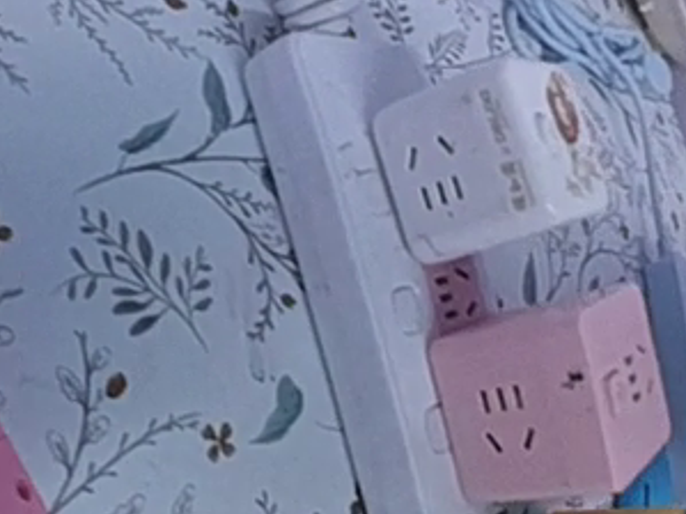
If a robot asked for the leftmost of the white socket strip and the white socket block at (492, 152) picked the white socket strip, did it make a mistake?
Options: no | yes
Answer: no
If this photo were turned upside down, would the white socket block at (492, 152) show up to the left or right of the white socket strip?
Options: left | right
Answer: left
